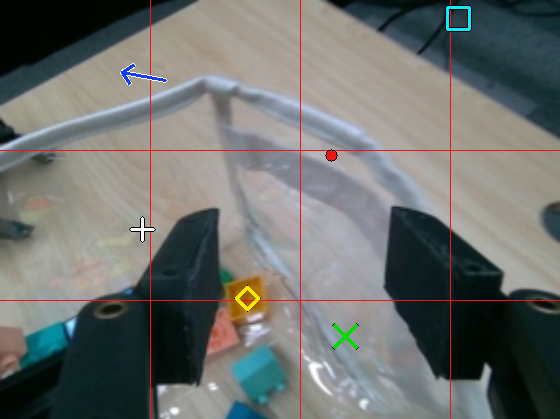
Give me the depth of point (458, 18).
approx. 152.6 cm

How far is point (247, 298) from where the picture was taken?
approx. 31.7 cm

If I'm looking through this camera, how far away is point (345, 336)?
approx. 31.3 cm

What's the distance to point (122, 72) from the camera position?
approx. 49.2 cm

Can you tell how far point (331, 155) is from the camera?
approx. 40.6 cm

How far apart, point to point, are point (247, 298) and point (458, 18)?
approx. 165.0 cm

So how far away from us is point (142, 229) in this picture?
approx. 37.3 cm

